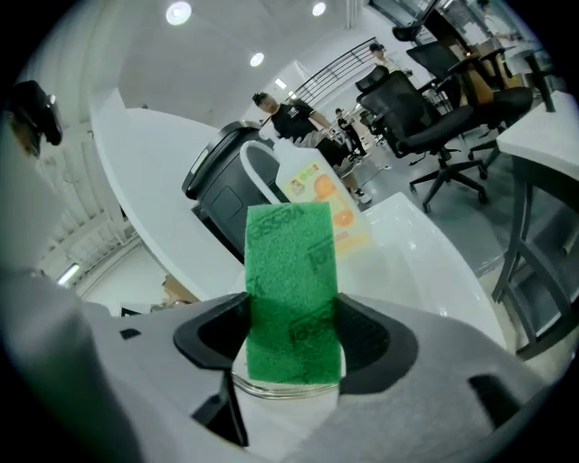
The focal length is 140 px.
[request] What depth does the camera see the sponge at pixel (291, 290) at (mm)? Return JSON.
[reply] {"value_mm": 89}
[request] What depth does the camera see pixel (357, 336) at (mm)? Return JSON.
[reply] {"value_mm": 61}
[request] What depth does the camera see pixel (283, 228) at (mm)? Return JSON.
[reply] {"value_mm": 96}
